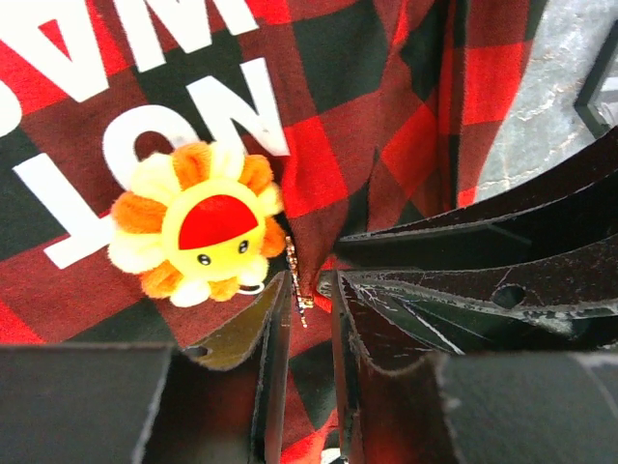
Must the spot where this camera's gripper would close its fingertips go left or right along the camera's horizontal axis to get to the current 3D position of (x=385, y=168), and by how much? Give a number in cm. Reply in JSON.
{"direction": "right", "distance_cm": 3.6}

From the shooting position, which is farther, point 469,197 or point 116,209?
point 469,197

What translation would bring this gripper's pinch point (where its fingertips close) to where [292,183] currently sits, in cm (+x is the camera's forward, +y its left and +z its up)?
(0.8, 0.8, 4.0)

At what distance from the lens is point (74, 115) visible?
0.400ft

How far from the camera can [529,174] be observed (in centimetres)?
26.3

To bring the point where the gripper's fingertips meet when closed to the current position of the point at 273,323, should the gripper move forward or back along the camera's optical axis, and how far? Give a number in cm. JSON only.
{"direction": "back", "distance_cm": 4.4}

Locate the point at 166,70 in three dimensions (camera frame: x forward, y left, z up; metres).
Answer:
(0.131, 0.052, 0.057)

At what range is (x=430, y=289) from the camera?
0.428 ft

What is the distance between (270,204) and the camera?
6.10 inches

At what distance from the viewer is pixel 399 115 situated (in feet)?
0.603

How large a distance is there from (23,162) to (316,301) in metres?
0.123

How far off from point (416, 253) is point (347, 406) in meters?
0.079

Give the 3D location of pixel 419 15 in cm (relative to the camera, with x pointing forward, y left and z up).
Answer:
(17.5, -4.9, 10.2)

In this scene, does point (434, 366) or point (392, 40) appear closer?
point (434, 366)

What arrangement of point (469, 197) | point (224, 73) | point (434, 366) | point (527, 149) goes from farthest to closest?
point (527, 149)
point (469, 197)
point (224, 73)
point (434, 366)

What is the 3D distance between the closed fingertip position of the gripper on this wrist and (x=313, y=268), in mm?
20

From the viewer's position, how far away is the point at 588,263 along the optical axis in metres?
0.098

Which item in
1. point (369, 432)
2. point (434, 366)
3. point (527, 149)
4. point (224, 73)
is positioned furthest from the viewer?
point (527, 149)

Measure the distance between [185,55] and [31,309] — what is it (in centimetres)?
10.5

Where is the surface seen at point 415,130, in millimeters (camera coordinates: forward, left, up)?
(192, -52, 52)

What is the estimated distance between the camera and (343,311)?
116 millimetres

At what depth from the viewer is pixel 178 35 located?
0.421 ft

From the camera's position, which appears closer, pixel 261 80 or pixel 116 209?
pixel 116 209

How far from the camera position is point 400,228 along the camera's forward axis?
163 mm

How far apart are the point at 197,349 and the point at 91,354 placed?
0.044 m

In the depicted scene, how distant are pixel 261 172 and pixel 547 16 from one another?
213mm

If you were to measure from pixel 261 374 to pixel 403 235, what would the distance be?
9.4 centimetres
